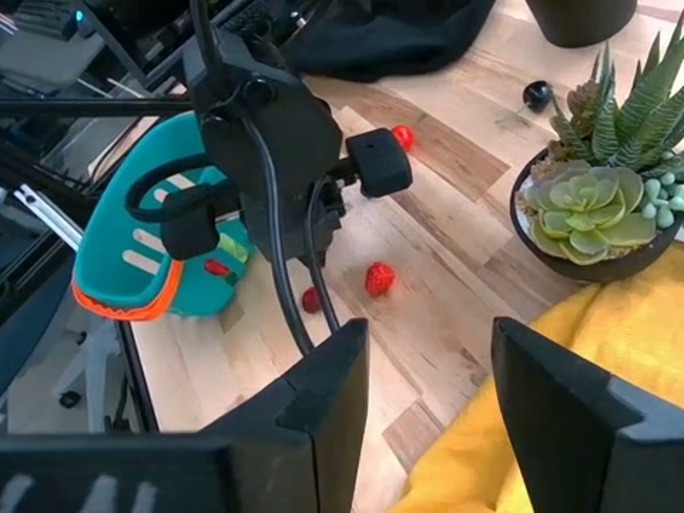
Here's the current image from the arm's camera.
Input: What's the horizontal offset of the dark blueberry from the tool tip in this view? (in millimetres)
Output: right: 111
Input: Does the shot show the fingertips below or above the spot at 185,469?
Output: above
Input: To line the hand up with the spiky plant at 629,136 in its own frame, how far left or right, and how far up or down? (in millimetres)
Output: right: 121; up: 29
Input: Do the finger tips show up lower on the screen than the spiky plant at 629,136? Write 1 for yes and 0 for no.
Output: 1
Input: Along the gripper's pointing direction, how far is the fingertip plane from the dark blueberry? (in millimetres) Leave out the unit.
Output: 320
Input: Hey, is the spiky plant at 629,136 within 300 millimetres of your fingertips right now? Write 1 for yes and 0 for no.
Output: 1
